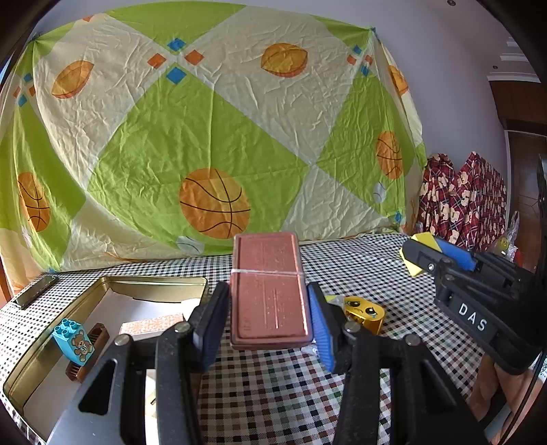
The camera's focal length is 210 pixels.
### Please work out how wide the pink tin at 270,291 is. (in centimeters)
Around 4.2 centimeters across.

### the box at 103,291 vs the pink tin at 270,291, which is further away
The box, by depth.

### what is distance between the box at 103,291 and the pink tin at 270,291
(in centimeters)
I get 31.8 centimeters.

